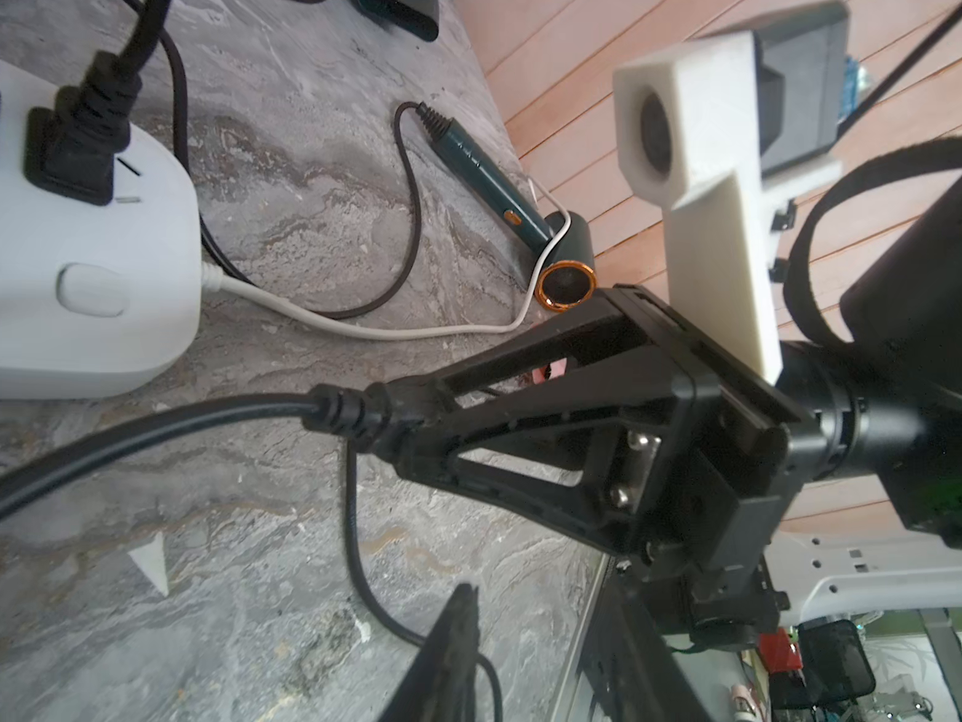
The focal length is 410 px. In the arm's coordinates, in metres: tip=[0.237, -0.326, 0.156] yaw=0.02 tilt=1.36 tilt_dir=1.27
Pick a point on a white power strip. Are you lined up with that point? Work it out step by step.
White power strip: pixel (79, 277)
Where the gripper would land if lowered straight down: (235, 656)
Error right in the picture: about -0.102 m
Error up in the picture: about 0.080 m
Picture right, in the arm's axes = (cos(yaw), sin(yaw)) = (cos(0.02), sin(0.02)) = (1.000, 0.020)
Picture up, in the arm's axes = (-sin(yaw), cos(yaw)) = (-0.020, 1.000)
Move = error right * picture right + error up * picture up = -0.102 * (1.000, 0.020) + 0.080 * (-0.020, 1.000) = (-0.104, 0.078) m
Target = tip + move = (0.237, -0.326) + (-0.104, 0.078) = (0.133, -0.248) m
Length of the move = sqrt((-0.104)^2 + 0.078^2) = 0.130 m
Lined up (within 0.02 m)? 0.130 >= 0.02, so no
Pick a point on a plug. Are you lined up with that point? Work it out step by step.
Plug: pixel (79, 133)
Where the gripper would land if lowered straight down: (235, 656)
Error right in the picture: about -0.124 m
Error up in the picture: about 0.105 m
Picture right, in the arm's axes = (cos(yaw), sin(yaw)) = (cos(0.02), sin(0.02)) = (1.000, 0.020)
Picture up, in the arm's axes = (-sin(yaw), cos(yaw)) = (-0.020, 1.000)
Move = error right * picture right + error up * picture up = -0.124 * (1.000, 0.020) + 0.105 * (-0.020, 1.000) = (-0.126, 0.103) m
Target = tip + move = (0.237, -0.326) + (-0.126, 0.103) = (0.111, -0.223) m
Length of the move = sqrt((-0.126)^2 + 0.103^2) = 0.163 m
Lined up (within 0.02 m)? 0.163 >= 0.02, so no
